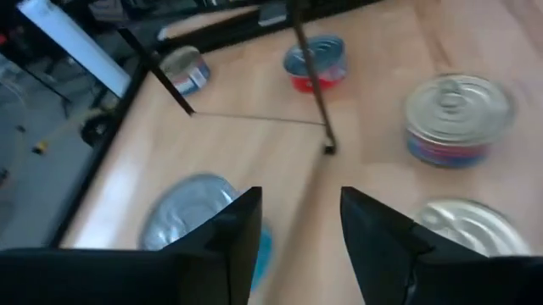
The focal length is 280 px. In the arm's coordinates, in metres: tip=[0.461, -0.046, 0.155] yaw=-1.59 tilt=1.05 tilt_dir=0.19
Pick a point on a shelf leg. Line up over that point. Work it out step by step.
Shelf leg: pixel (314, 85)
Going straight down, the gripper lands at: (351, 288)
Gap right in the image ≈ 0.005 m, after correcting for the viewing angle (in raw pixels, the point is left of the landing spot)
Gap up in the image ≈ 0.140 m
Image right, in the arm's axes = (cos(yaw), sin(yaw)) = (cos(-1.59), sin(-1.59)) = (-0.019, -1.000)
Image up, in the arm's axes = (-sin(yaw), cos(yaw)) = (1.000, -0.019)
Move = gap right * image right + gap up * image up = 0.005 * (-0.019, -1.000) + 0.140 * (1.000, -0.019) = (0.140, -0.008) m
Goal = tip + move = (0.461, -0.046) + (0.140, -0.008) = (0.601, -0.054) m
Distance to move = sqrt(0.140^2 + (-0.008)^2) = 0.140 m
Already lined up (within 0.02 m)? 0.140 >= 0.02, so no
